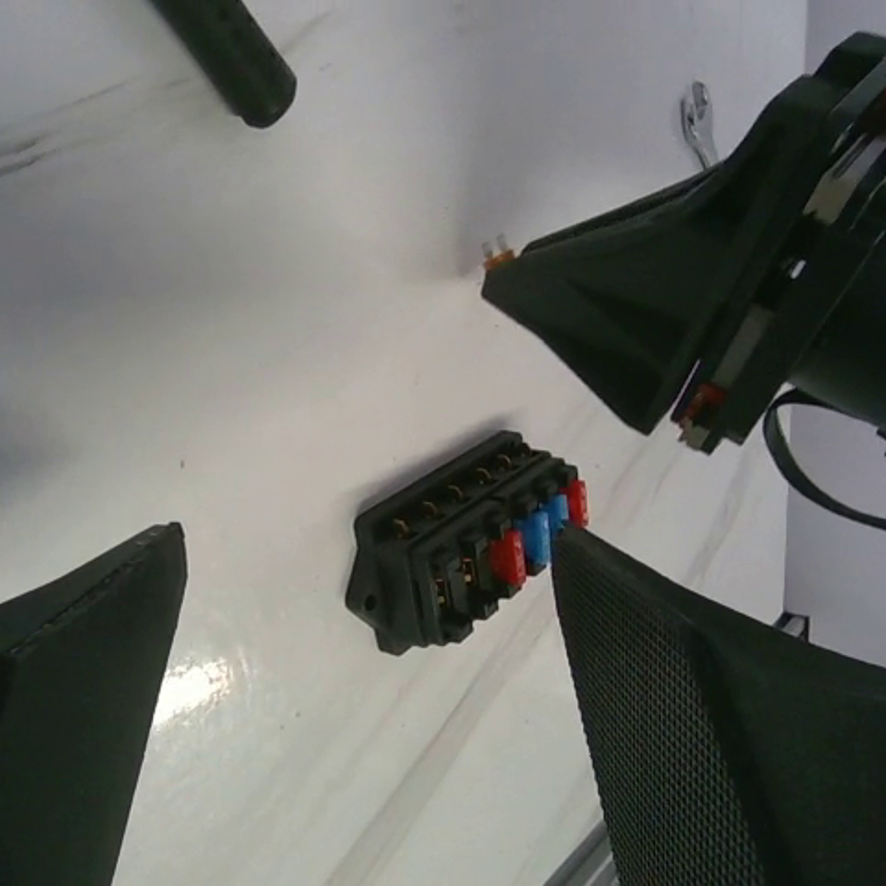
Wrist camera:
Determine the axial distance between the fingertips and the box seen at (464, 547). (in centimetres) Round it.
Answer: 5 centimetres
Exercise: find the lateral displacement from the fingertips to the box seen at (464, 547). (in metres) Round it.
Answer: 0.04 metres to the right
